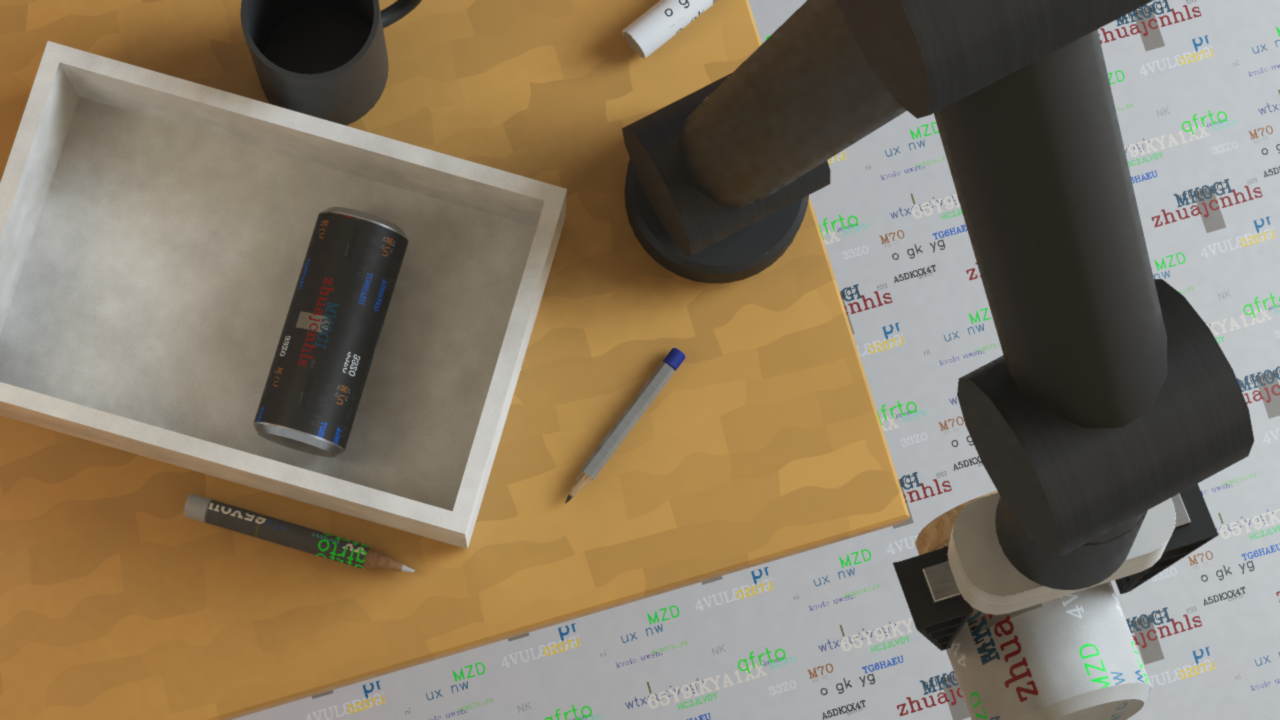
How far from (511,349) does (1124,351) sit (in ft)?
1.838

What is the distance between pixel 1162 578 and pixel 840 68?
5.052ft

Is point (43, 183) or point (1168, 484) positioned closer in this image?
point (1168, 484)

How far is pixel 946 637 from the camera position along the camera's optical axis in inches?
53.60

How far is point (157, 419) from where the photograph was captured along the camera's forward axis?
1620 millimetres

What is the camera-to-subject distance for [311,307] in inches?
62.34

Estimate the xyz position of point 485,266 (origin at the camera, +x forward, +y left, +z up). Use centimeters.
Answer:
(164.3, 8.9, 5.4)

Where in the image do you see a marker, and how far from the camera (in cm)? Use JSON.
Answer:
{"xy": [288, 534], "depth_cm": 160.1}

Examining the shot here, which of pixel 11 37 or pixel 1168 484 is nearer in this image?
pixel 1168 484

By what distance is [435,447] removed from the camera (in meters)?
1.623

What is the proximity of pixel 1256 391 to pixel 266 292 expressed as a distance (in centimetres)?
122.4

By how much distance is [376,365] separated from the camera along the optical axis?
5.348ft

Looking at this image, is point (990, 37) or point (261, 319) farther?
point (261, 319)

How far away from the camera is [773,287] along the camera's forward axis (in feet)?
5.416

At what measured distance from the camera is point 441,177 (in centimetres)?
159.2

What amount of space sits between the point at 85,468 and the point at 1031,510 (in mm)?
682

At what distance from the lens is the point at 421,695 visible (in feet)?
8.211

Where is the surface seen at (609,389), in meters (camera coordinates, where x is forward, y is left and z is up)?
(1.636, 0.018, -0.017)
